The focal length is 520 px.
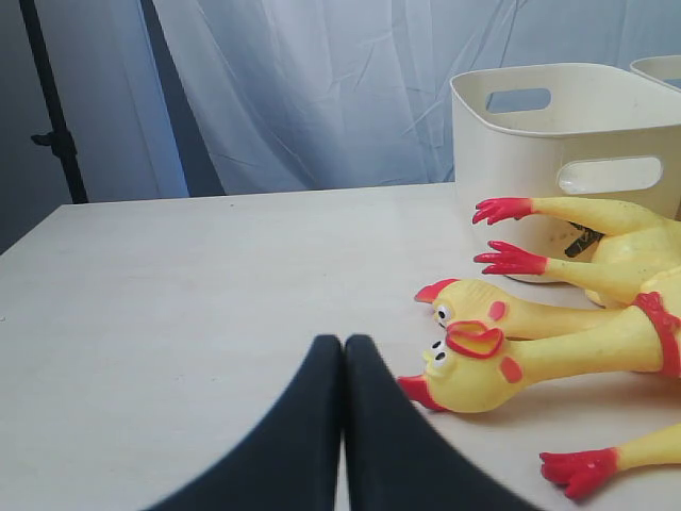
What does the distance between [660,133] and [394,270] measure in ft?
0.81

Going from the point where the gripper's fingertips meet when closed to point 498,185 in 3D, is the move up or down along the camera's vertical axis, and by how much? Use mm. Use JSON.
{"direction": "up", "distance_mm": 71}

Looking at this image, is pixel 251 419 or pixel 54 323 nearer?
pixel 251 419

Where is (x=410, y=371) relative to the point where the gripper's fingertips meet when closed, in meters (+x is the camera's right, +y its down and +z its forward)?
(0.052, 0.073, 0.274)

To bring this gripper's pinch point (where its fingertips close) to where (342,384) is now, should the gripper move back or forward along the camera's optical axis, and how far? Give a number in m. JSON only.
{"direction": "back", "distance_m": 0.026}

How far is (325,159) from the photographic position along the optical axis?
90.6 cm

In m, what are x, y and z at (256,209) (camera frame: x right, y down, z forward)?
(-0.106, -0.028, 0.674)

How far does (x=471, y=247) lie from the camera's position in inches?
21.41

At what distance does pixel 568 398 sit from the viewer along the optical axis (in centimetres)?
35.9

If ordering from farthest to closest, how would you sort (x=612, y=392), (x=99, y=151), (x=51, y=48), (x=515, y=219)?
(x=99, y=151) → (x=51, y=48) → (x=515, y=219) → (x=612, y=392)

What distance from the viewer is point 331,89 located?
0.83 meters

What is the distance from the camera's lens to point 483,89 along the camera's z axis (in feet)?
2.03

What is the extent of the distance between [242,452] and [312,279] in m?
0.45

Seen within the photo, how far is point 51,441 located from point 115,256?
263mm

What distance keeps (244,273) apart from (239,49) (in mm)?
464

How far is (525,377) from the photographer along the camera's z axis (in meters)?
0.33

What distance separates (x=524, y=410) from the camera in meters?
0.35

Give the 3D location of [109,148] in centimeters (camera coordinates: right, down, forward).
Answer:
(-47.2, -17.0, 108.4)

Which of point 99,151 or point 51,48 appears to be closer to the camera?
point 51,48

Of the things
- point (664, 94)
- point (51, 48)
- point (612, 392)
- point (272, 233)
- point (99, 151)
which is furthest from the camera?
point (99, 151)

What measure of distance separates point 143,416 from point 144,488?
0.06 m

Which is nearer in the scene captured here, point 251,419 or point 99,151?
point 251,419

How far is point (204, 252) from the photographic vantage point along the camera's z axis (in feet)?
1.91

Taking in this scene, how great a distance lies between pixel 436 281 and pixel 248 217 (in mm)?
268

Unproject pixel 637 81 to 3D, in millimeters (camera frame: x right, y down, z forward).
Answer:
(295, -148, 522)

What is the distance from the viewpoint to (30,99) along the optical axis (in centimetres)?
90.1

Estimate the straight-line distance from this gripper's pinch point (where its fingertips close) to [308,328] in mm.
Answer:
333
